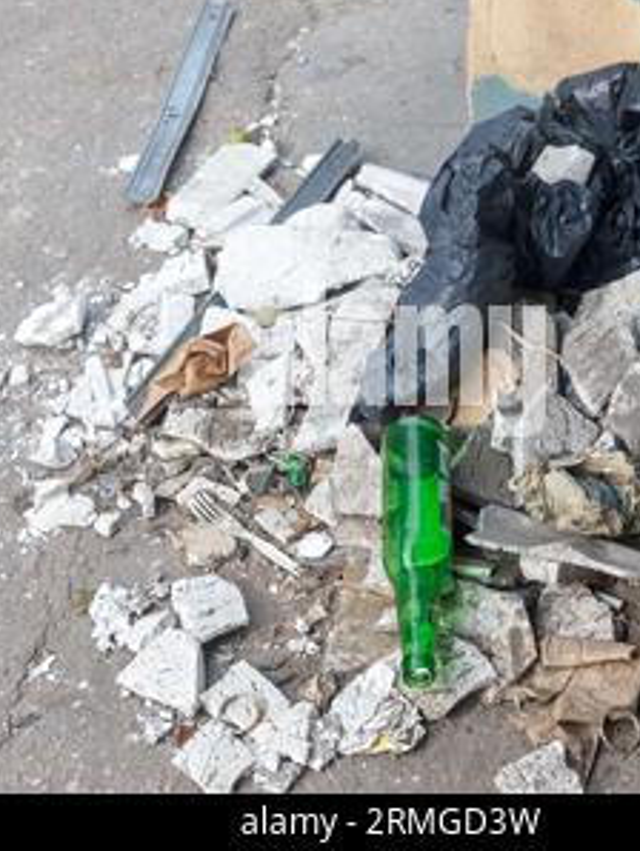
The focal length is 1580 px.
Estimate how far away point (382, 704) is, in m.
2.91
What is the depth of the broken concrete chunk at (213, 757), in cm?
288.8
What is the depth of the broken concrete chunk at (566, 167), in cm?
354.5
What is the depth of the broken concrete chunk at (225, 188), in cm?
428.1
